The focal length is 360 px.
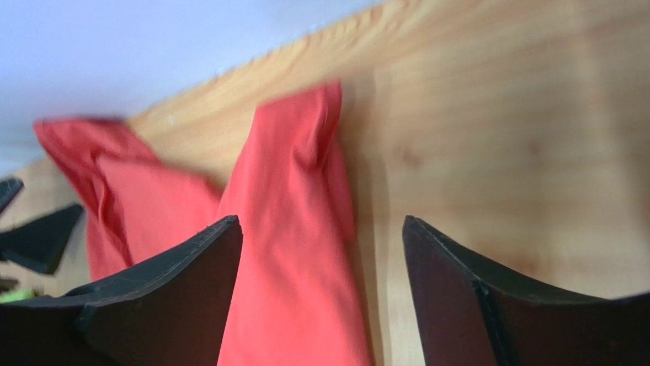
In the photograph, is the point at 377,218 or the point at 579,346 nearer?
the point at 579,346

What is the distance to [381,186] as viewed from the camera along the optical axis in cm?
19.3

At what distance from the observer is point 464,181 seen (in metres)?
0.169

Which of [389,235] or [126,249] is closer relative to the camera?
[389,235]

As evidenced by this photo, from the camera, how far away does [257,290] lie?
0.776 feet

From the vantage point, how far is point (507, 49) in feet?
0.530

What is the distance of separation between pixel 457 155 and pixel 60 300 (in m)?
0.160

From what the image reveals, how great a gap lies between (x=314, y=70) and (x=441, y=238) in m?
0.145

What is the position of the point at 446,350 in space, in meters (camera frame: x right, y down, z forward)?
(0.033, 0.046, 0.098)

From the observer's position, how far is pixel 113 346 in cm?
6.1

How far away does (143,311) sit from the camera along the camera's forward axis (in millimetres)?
71

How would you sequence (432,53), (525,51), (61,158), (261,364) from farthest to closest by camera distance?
(61,158) → (261,364) → (432,53) → (525,51)

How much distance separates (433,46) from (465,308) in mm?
140

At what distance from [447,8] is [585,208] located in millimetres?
112

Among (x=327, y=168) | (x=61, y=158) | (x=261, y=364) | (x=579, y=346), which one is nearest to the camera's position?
(x=579, y=346)

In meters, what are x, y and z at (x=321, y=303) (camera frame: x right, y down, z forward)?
(-0.002, 0.072, 0.212)

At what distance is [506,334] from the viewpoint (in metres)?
0.065

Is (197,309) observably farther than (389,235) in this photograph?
No

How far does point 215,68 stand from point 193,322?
8.42 inches

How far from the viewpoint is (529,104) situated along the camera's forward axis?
0.156 metres

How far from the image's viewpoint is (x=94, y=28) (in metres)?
0.210

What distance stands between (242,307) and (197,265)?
0.161m

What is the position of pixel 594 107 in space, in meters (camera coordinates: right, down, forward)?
(0.109, -0.030, 0.143)
